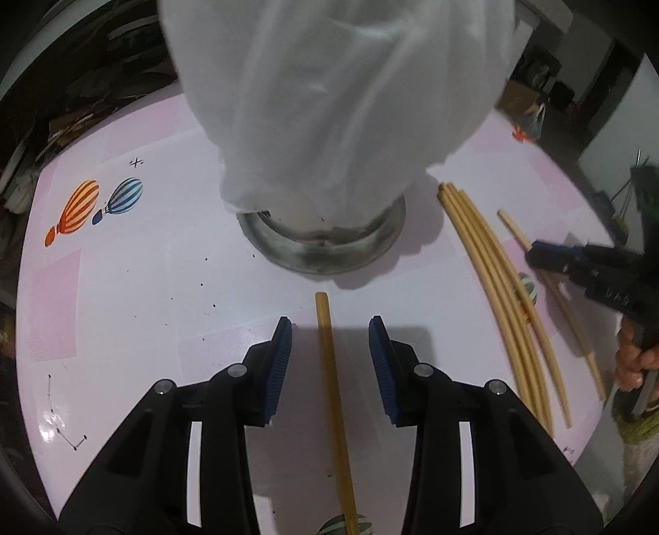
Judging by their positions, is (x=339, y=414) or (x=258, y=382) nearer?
(x=258, y=382)

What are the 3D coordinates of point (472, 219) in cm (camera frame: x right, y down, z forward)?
(11.2, -3.4, 17.8)

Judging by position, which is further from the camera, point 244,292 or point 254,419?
point 244,292

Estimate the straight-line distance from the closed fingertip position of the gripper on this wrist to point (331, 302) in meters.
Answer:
0.02

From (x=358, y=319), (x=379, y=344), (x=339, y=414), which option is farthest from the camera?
(x=358, y=319)

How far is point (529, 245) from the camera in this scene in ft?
0.58

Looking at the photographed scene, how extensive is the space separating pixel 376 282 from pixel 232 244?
95 mm

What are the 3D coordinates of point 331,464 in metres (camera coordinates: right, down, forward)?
(0.000, 0.112, 0.106)

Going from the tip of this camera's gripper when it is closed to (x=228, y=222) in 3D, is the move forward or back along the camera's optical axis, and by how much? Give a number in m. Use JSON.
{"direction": "forward", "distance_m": 0.032}

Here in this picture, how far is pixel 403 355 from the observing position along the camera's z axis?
89 mm

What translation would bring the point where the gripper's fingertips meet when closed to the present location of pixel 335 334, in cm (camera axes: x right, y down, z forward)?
(0.3, 0.7, 0.9)

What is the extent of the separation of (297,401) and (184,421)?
7.0 cm

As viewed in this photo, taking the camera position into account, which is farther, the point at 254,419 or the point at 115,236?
the point at 115,236

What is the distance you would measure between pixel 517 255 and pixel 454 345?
108 millimetres

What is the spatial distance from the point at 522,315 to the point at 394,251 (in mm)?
114

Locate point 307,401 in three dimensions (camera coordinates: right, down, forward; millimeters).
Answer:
(-13, 76, 122)

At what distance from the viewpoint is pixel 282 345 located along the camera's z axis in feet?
0.34

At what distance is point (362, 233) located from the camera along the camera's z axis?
0.15 meters

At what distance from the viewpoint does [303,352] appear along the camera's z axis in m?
0.13

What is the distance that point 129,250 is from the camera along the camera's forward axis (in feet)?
0.48

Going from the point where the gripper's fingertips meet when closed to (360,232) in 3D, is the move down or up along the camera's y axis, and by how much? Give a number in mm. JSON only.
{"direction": "up", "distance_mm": 52}

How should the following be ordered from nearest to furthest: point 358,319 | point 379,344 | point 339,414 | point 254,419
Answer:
point 254,419 → point 379,344 → point 339,414 → point 358,319

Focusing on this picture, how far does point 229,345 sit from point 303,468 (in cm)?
8.3

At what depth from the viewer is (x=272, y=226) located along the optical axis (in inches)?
5.80

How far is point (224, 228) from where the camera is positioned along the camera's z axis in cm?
16.1

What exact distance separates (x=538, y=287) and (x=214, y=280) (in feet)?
0.84

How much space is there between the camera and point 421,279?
0.519 ft
